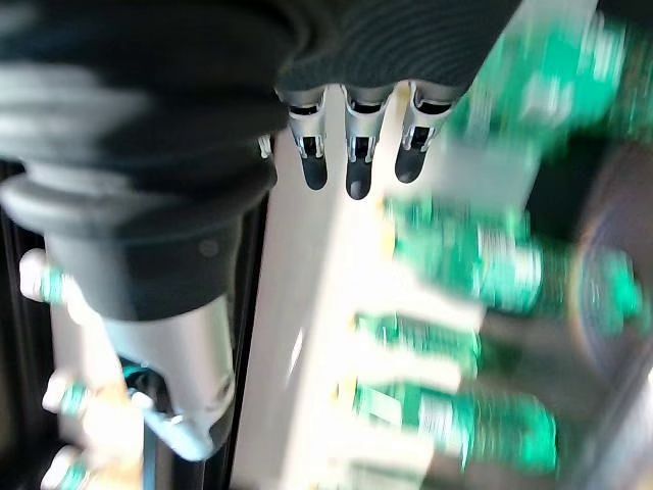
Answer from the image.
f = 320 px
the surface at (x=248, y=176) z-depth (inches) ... 3
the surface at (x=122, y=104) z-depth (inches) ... 2
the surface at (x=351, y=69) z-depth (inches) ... 3
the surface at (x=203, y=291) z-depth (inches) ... 3
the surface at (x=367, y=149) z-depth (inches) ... 6
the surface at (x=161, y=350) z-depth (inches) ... 3
